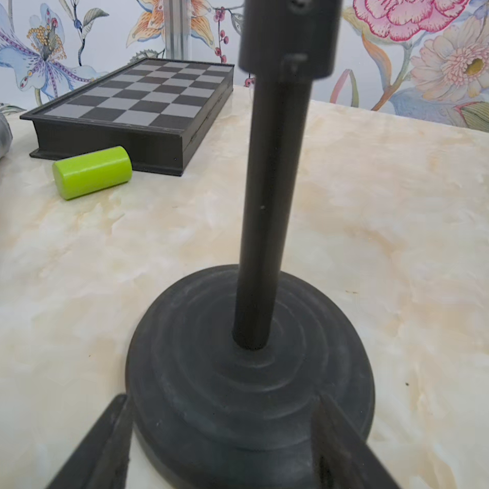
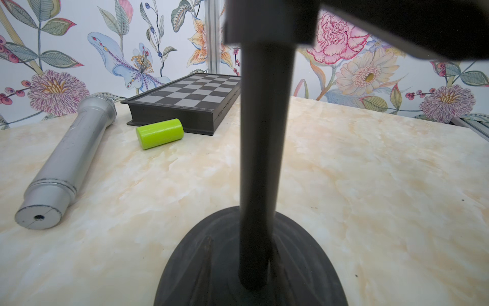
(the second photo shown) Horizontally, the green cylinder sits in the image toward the left.
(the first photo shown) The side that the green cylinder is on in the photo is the left.
